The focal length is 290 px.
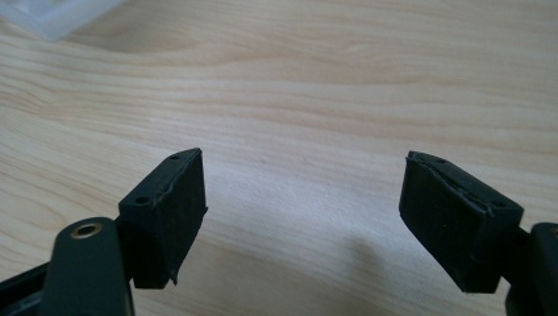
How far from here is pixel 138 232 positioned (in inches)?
2.61

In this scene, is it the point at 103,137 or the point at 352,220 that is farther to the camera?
the point at 103,137

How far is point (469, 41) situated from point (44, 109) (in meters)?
0.266

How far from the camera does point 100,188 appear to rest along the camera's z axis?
13.2 cm

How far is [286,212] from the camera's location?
12.7 cm

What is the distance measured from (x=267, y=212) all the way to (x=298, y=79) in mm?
85

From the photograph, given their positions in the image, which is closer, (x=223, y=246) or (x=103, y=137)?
(x=223, y=246)

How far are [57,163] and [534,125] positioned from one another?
24.8 centimetres

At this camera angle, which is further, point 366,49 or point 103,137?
point 366,49

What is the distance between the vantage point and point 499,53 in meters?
0.185

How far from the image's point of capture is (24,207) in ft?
0.418

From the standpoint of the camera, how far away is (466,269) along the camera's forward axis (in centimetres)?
6.9

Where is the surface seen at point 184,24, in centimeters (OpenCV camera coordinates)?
(-6.6, -9.4, 20.0)

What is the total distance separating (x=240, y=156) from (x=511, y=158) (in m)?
0.135

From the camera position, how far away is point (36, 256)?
0.116 m

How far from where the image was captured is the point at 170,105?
0.159 m

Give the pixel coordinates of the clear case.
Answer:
[58,15]

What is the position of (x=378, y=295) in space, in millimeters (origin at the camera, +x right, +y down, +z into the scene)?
(38, 53, 109)
